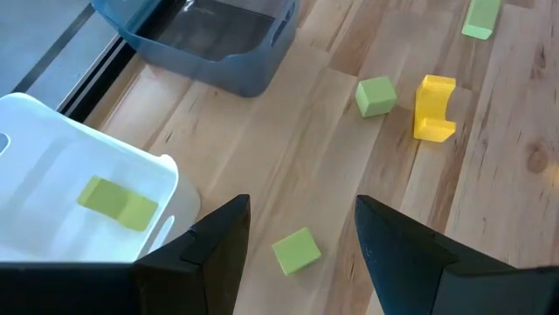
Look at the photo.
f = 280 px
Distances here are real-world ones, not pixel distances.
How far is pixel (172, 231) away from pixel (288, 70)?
approx 8.7 in

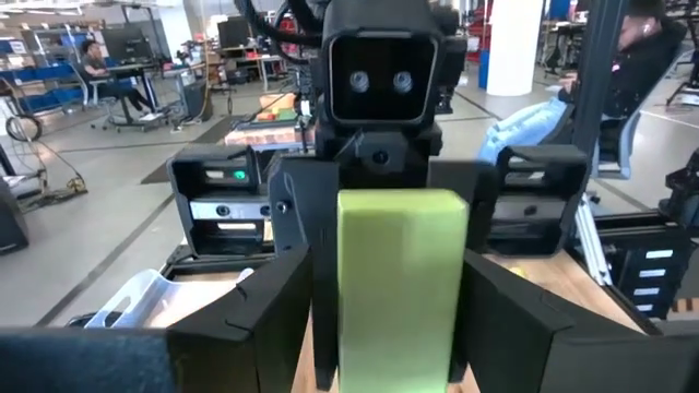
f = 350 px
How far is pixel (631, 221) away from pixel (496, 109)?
approx 207.1 in

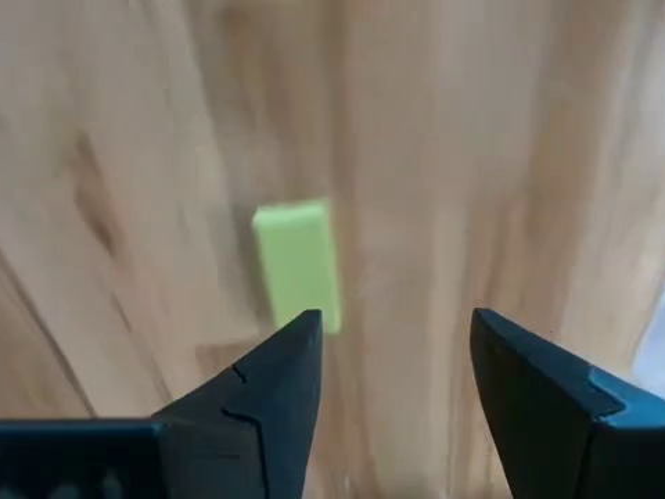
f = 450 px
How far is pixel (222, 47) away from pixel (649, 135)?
approx 7.5 in

